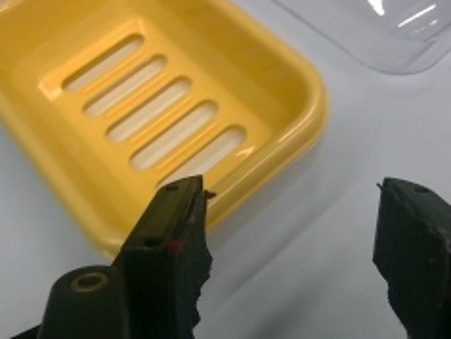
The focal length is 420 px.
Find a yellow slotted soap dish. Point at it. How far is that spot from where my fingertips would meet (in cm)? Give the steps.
Where the fingertips would meet: at (291, 205), depth ≈ 11.2 cm
Yellow slotted soap dish: at (146, 90), depth ≈ 17.7 cm
Ahead = object depth - fingertip depth = 17.7 - 11.2 = 6.5 cm
Right of the fingertips ≈ -5.6 cm
Down from the fingertips ≈ -4.7 cm
Straight-line distance = √(ahead² + right² + down²) = √(6.5² + (-5.6)² + (-4.7)²) = 9.8 cm
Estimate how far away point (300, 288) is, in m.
0.149
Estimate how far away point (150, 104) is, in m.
0.174
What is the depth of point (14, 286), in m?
0.156
